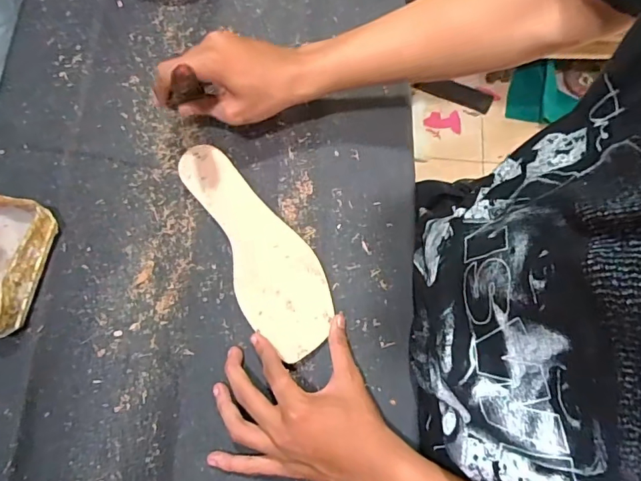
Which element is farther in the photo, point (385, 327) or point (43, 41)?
point (43, 41)

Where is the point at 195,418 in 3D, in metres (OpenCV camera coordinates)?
(-0.115, 0.164, 0.425)

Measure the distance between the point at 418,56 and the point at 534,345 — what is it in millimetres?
258

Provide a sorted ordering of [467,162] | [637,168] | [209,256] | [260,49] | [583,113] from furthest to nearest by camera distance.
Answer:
1. [467,162]
2. [209,256]
3. [260,49]
4. [583,113]
5. [637,168]

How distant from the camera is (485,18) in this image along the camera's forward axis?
1.214ft

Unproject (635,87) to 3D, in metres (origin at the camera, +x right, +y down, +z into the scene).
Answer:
(0.173, -0.084, 0.254)

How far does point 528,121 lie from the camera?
1514 millimetres

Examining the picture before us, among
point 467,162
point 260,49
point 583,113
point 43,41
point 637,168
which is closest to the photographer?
point 637,168

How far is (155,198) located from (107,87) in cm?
15.2

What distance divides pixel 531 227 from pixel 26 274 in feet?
1.43

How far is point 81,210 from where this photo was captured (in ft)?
1.62

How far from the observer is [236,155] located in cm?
50.3

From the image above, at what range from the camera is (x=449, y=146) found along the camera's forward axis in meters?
1.52

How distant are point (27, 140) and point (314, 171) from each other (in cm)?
31.8

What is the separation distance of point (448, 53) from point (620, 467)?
0.32 meters

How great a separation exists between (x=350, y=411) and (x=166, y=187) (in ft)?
1.01

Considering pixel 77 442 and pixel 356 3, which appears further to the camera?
pixel 356 3

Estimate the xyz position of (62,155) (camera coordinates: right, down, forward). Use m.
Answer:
(-0.281, -0.092, 0.502)

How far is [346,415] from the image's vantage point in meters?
0.39

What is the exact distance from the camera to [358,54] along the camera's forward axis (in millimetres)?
417

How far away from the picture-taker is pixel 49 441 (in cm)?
43.3

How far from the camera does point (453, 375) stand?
1.042 ft

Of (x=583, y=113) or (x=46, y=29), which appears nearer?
(x=583, y=113)
